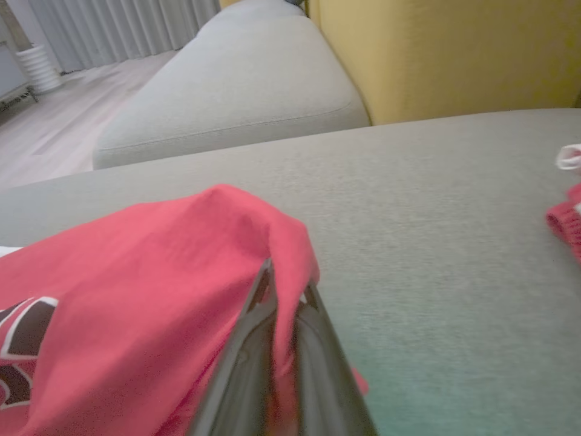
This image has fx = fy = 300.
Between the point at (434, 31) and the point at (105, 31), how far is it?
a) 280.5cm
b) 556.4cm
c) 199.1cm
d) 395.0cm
d) 395.0cm
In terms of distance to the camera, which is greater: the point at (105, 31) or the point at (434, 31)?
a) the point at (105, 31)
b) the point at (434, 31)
a) the point at (105, 31)
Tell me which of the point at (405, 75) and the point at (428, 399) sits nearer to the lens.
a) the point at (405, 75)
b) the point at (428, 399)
b) the point at (428, 399)
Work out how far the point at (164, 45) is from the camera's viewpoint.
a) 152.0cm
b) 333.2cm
b) 333.2cm
